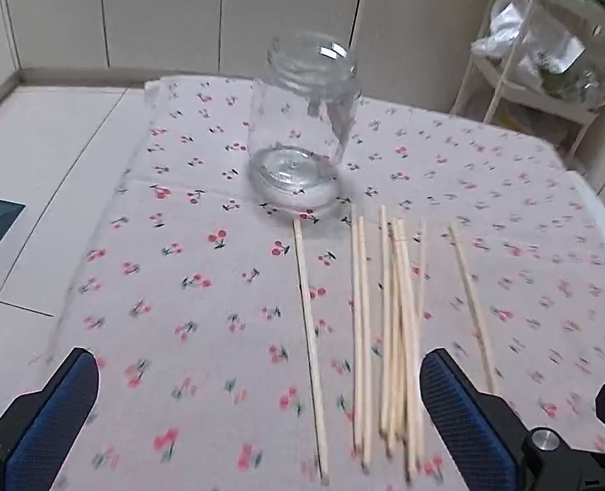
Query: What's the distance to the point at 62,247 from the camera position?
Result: I'd estimate 76.8 centimeters.
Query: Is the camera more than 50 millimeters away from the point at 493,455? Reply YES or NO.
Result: YES
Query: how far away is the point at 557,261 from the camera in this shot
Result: Maybe 34.8 centimeters.
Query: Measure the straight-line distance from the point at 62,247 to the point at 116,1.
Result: Somewhere around 75.2 centimeters.
